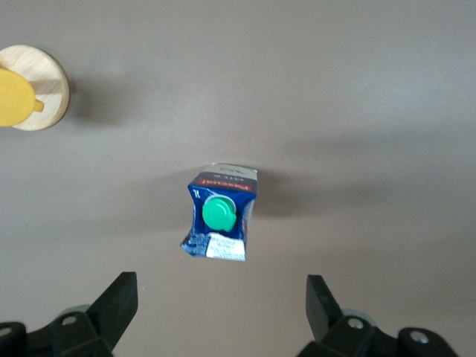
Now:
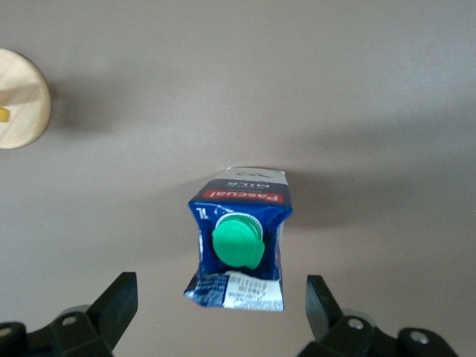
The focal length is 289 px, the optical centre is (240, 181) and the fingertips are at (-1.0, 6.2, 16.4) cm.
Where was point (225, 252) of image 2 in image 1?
[210, 220]
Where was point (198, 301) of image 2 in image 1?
[189, 252]
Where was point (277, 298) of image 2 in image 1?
[242, 252]
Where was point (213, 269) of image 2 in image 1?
[201, 231]
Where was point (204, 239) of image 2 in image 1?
[196, 210]
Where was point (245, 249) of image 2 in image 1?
[223, 219]
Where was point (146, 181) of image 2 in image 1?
[145, 168]
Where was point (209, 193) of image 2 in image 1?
[201, 181]
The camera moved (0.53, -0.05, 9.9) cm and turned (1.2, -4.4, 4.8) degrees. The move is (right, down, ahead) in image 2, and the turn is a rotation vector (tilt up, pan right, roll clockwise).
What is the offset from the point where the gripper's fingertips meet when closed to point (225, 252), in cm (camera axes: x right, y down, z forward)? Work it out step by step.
Match in image 1: (210, 220)
Lens distortion: small
Without the rotation = (210, 220) rotated by (-1.2, 4.4, -4.8) degrees = (236, 227)
Parallax in y = 227 − 252 = -25 px
Pixels from centre = 227 − 181 = 46 px
Depth = (focal length × move down − pixels from centre × move ahead) / parallax = (289 × (-0.05) − 46 × 9.9) / (-25) = (-14.45 − 455.4) / (-25) = -469.85 / (-25) = 18.8 cm
Right of the camera = (x − centre x) × depth / focal length = (225 − 240) × 18.8 / 289 = -1.0 cm
Down from the camera = (y − centre y) × depth / focal length = (252 − 181) × 18.8 / 289 = 4.6 cm
Offset = (right, down, depth) − fingertips = (-1.0, 4.6, 18.8) − (-1.0, 6.2, 16.4) = (0.0, -1.6, 2.4) cm
Is that point where the fingertips would close? no
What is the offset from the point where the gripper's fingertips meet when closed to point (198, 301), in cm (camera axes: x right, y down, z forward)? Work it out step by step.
Match in image 1: (189, 252)
Lens distortion: small
Without the rotation = (189, 252) rotated by (-1.2, 4.4, -4.8) degrees = (218, 261)
Parallax in y = 261 − 301 = -40 px
Pixels from centre = 261 − 181 = 80 px
Depth = (focal length × move down − pixels from centre × move ahead) / parallax = (289 × (-0.05) − 80 × 9.9) / (-40) = (-14.45 − 792) / (-40) = -806.45 / (-40) = 20.2 cm
Right of the camera = (x − centre x) × depth / focal length = (198 − 240) × 20.2 / 289 = -2.9 cm
Down from the camera = (y − centre y) × depth / focal length = (301 − 181) × 20.2 / 289 = 8.4 cm
Offset = (right, down, depth) − fingertips = (-2.9, 8.4, 20.2) − (-1.0, 6.2, 16.4) = (-1.9, 2.2, 3.8) cm
Is that point where the fingertips would close? no
